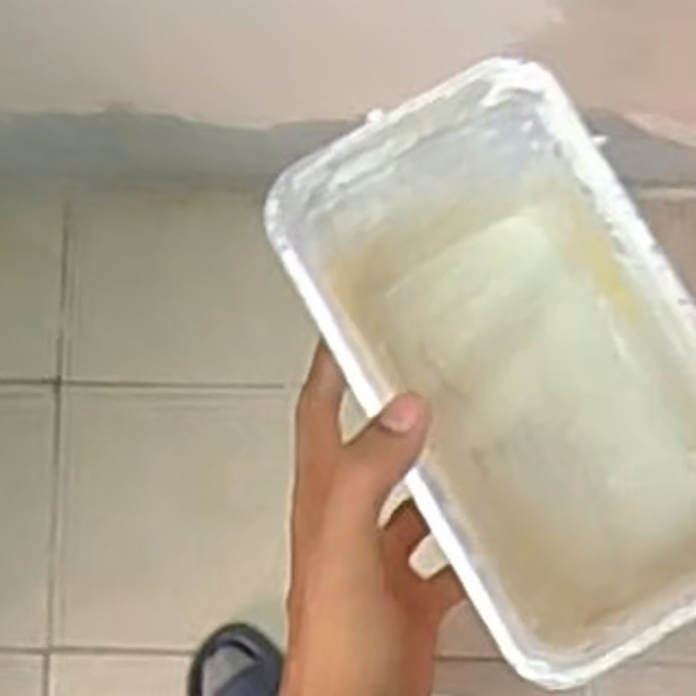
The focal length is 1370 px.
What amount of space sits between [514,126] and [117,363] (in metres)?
1.17

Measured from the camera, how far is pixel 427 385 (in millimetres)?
597

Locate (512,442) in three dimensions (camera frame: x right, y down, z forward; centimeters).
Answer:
(7.1, 4.0, 58.2)

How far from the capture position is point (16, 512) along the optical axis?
5.379ft

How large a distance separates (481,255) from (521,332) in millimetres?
38

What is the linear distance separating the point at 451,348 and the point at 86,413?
109.4cm

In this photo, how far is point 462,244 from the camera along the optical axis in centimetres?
59.9

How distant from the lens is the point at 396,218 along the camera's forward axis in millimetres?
540

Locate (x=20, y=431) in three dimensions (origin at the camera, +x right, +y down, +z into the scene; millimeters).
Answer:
(-374, 97, 1652)

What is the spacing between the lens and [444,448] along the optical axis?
58.9 cm

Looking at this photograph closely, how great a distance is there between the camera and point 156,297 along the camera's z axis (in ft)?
5.34

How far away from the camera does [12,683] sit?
1.61 m

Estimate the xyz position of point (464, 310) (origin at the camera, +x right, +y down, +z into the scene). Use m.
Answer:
(0.051, -0.016, 0.598)

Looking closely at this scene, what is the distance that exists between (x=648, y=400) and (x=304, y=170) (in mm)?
186

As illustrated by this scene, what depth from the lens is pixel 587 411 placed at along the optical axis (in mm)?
576

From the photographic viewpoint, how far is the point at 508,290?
0.60 m
